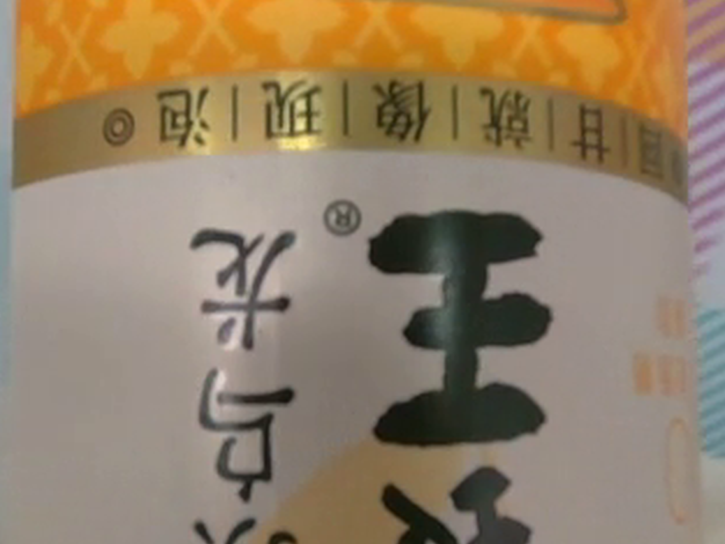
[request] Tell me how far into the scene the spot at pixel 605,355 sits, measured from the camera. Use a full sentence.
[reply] From where the picture was taken, the spot at pixel 605,355 is about 0.064 metres away.
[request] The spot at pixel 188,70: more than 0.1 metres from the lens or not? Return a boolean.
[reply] False
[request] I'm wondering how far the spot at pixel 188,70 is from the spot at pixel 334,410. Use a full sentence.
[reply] The distance from the spot at pixel 334,410 to the spot at pixel 188,70 is 0.025 metres.
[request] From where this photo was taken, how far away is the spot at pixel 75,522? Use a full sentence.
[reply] The distance between the lens and the spot at pixel 75,522 is 0.059 metres.
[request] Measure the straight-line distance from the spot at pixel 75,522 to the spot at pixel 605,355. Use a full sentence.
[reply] The segment joining the spot at pixel 75,522 and the spot at pixel 605,355 has a length of 0.038 metres.
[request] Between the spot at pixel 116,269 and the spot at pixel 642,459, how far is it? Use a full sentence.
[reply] In the real scene, the spot at pixel 642,459 and the spot at pixel 116,269 are separated by 0.039 metres, point to point.
